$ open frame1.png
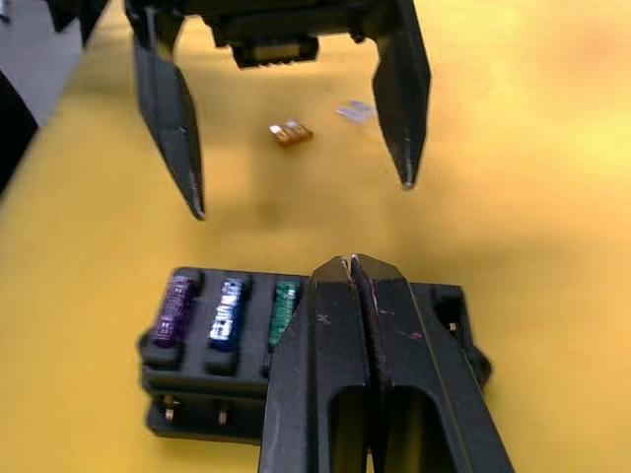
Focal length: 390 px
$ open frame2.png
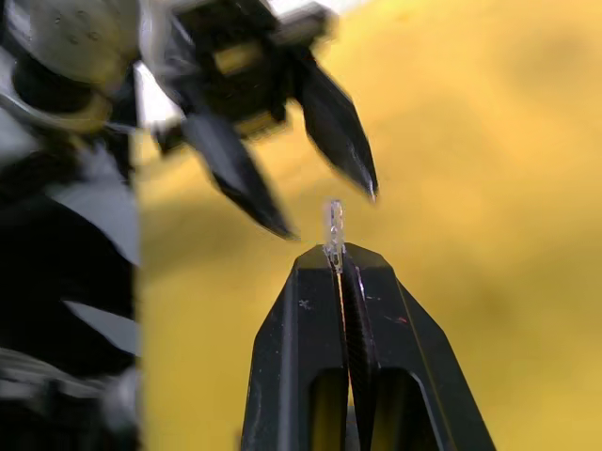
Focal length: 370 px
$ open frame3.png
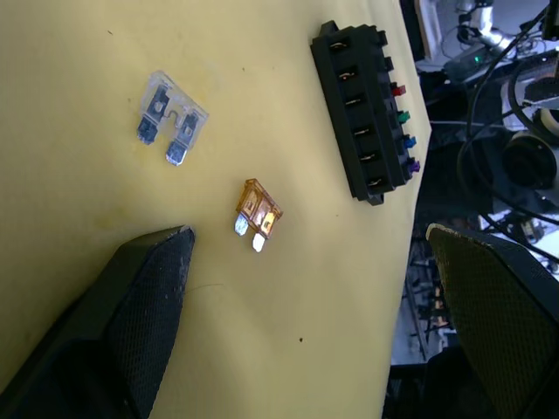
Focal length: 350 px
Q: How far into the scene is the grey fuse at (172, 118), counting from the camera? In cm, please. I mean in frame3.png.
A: ~9.6 centimeters
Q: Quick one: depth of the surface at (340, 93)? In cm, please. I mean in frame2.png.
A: ~15.3 centimeters
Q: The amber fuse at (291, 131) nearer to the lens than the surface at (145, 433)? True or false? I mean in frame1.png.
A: false
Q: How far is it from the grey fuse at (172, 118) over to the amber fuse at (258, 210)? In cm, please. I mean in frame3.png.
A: ~4.2 centimeters
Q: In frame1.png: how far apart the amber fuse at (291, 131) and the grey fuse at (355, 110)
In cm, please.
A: ~3.9 centimeters
